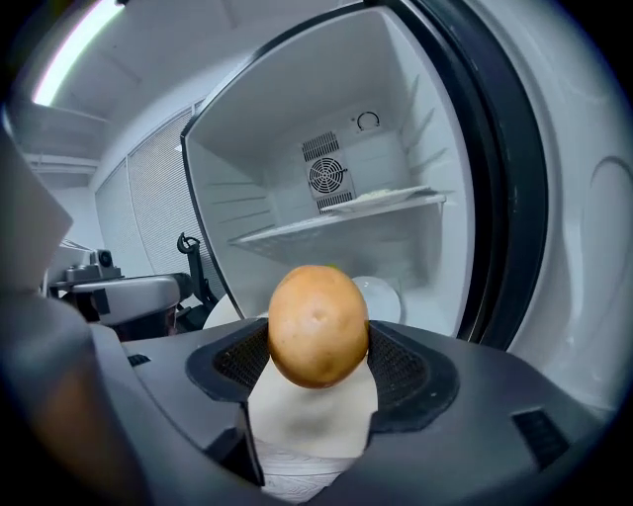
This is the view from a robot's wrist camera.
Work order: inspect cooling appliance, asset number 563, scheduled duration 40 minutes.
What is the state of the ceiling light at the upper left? Switched on
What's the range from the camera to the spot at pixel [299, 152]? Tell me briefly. Somewhere near 32.5 centimetres.
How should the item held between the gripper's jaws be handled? It should be held with gentle, even pressure so that it is not bruised or dropped.
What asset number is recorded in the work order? 563
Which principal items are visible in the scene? Refrigerator, shelf, round fruit or vegetable, gripper, ceiling light
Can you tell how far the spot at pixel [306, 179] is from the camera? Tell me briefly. It's roughly 34.3 centimetres from the lens.
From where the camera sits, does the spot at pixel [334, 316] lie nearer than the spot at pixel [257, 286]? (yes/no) yes
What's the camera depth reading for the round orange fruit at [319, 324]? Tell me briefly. Its depth is about 6.9 centimetres.
